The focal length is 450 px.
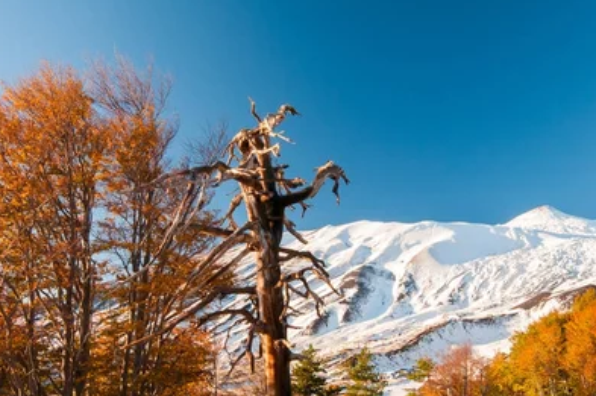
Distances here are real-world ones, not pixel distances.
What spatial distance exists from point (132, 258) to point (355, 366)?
94.2 feet

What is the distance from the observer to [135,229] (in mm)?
10948

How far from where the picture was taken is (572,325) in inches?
1945

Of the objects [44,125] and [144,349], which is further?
[144,349]

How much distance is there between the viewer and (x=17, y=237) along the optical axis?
791 cm

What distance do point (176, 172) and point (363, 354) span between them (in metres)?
33.3

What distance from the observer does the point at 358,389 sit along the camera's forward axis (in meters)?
35.0

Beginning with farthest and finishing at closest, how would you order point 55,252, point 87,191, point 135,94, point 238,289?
point 135,94, point 87,191, point 55,252, point 238,289

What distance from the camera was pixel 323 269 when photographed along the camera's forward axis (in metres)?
7.52

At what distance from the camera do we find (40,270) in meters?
7.95

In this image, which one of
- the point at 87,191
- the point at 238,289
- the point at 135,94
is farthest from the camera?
the point at 135,94

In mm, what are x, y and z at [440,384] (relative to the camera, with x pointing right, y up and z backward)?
(12036, -16062, -39026)

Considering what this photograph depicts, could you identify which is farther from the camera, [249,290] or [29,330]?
[29,330]

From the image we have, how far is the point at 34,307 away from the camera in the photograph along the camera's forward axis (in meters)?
8.40

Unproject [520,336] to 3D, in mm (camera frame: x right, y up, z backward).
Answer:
(30121, -19136, -64480)

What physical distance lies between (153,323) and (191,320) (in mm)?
890

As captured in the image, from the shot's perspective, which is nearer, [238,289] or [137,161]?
[238,289]

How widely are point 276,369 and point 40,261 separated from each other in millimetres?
5428

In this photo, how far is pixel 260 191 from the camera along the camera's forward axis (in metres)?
6.82

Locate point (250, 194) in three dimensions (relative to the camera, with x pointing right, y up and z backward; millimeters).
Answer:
(-752, 37, -6939)

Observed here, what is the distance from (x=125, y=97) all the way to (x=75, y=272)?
4.74 metres

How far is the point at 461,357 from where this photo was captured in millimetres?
41280

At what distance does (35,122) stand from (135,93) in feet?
9.39
